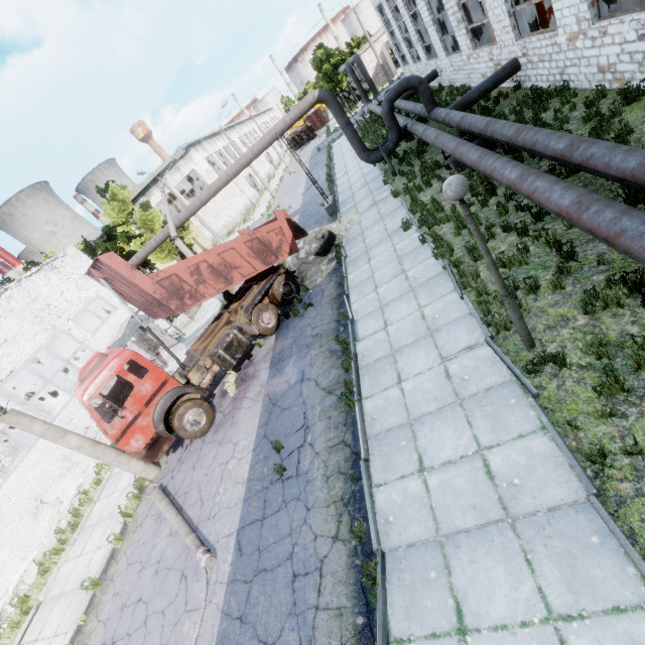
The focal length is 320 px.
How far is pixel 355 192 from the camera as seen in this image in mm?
18969

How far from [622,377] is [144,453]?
1105 cm

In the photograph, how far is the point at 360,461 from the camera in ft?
20.2

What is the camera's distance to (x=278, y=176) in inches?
2037

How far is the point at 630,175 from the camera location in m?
5.46

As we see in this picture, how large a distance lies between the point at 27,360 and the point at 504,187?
19.8m

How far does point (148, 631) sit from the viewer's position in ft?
22.1

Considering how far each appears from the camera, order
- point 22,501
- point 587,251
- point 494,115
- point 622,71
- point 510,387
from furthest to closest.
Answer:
1. point 494,115
2. point 22,501
3. point 622,71
4. point 587,251
5. point 510,387

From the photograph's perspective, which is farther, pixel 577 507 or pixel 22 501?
pixel 22 501

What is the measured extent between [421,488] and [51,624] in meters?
11.4

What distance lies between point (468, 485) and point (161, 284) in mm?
9447

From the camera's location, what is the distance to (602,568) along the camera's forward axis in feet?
11.5

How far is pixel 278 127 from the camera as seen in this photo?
1614 centimetres

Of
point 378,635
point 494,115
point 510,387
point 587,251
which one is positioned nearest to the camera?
point 378,635

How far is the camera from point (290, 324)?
12.5 m

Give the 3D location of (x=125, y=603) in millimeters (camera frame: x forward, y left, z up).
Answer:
(7742, 4730, -6738)

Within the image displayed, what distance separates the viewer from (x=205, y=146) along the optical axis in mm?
39719

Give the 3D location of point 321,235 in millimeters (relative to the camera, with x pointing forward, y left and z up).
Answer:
(15125, 24, 4088)

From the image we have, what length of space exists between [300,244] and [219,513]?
11.4m

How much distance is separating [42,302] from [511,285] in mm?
20333

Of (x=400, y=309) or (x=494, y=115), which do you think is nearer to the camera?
(x=400, y=309)

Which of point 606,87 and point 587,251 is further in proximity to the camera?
point 606,87

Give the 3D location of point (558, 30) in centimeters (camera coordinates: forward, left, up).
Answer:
(1032, -756, 934)
